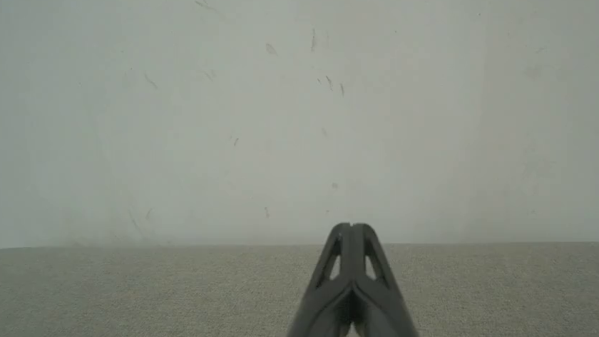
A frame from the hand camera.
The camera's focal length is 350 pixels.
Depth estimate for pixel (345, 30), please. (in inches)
roughly 19.1 inches
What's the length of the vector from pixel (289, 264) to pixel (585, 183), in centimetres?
roughly 45.5 centimetres
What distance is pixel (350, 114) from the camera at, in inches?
roughly 20.7 inches
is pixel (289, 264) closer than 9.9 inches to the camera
no
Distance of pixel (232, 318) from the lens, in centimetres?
roughly 34.2 centimetres
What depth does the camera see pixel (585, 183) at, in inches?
roughly 18.5 inches
